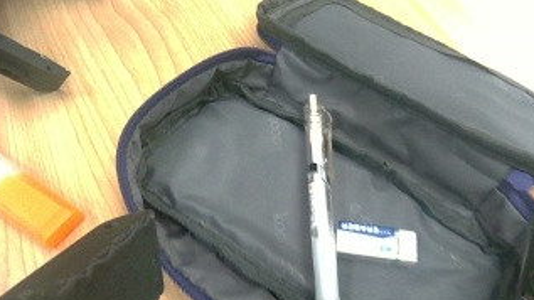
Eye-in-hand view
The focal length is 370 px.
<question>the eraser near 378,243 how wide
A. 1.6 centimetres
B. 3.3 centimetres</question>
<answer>A. 1.6 centimetres</answer>
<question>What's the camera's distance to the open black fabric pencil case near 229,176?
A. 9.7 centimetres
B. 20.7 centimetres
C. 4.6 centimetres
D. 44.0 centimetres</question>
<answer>B. 20.7 centimetres</answer>
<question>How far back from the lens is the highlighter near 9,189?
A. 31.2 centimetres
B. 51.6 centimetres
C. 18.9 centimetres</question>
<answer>C. 18.9 centimetres</answer>
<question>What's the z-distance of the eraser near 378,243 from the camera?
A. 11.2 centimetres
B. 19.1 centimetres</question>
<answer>B. 19.1 centimetres</answer>
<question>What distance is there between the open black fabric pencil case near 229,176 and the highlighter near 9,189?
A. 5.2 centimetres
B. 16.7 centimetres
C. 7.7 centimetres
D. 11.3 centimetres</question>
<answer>D. 11.3 centimetres</answer>
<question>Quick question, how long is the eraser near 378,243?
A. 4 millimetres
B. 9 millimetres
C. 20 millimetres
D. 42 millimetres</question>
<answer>D. 42 millimetres</answer>
